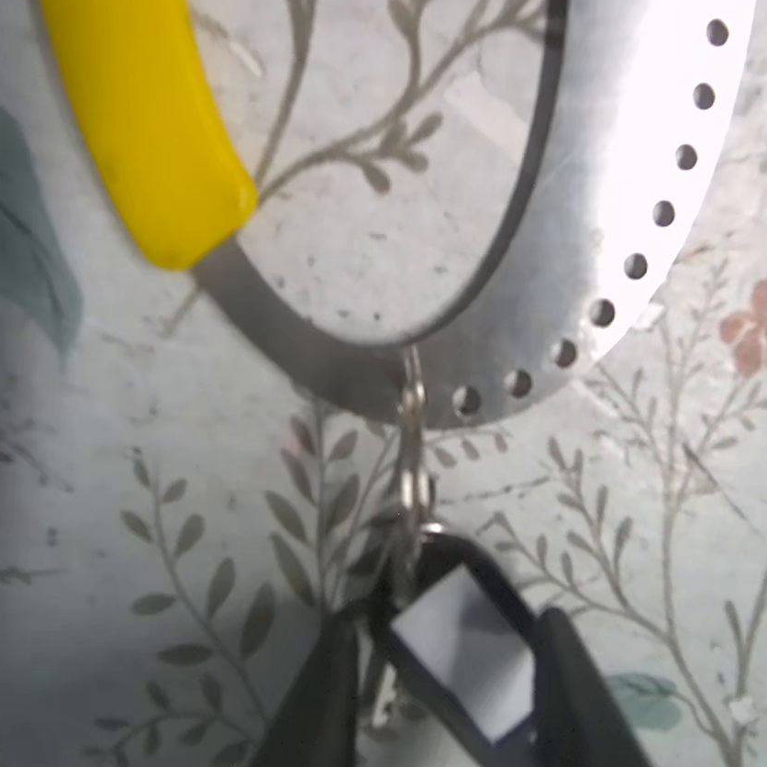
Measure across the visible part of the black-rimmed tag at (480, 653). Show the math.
True size ≈ 2.3 cm
Edges: (417, 701), (533, 615)
Size in the image = √((533 - 417)² + (701 - 615)²) = 144 px
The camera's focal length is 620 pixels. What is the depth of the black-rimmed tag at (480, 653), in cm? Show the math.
Distance from the camera = focal length · true size / size in the image = 620 · 2.3 / 144 = 9.9 cm
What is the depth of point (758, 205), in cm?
9.4
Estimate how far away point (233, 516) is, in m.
0.10
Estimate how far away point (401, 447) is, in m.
0.10
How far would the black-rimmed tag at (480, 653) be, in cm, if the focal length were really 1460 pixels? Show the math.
Distance from the camera = focal length · true size / size in the image = 1460 · 2.3 / 144 = 23.3 cm
